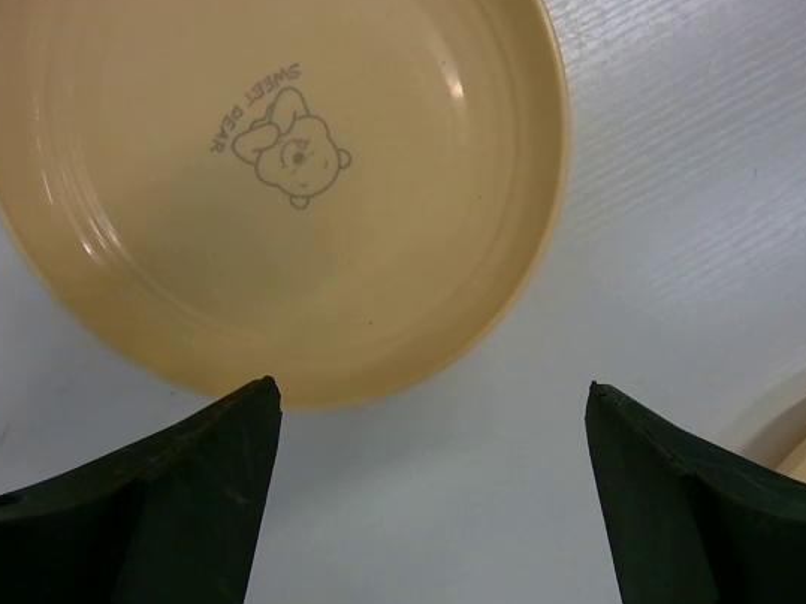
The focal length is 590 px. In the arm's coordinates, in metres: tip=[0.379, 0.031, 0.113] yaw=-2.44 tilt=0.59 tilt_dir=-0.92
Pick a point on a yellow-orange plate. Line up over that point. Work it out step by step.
Yellow-orange plate: pixel (289, 174)
Going straight down, the gripper lands at: (436, 308)
Offset right in the picture ≈ -0.056 m
Offset up in the picture ≈ 0.054 m
Picture right, in the arm's axes = (cos(yaw), sin(yaw)) = (cos(-2.44), sin(-2.44)) = (-0.764, -0.645)
Picture up, in the arm's axes = (-sin(yaw), cos(yaw)) = (0.645, -0.764)
Move = offset right × picture right + offset up × picture up = -0.056 × (-0.764, -0.645) + 0.054 × (0.645, -0.764) = (0.078, -0.005) m
Goal = tip + move = (0.379, 0.031) + (0.078, -0.005) = (0.457, 0.026) m
Distance to move = √(0.078² + (-0.005)²) = 0.078 m
Lined up already (within 0.02 m)? 0.078 ≥ 0.02, so no
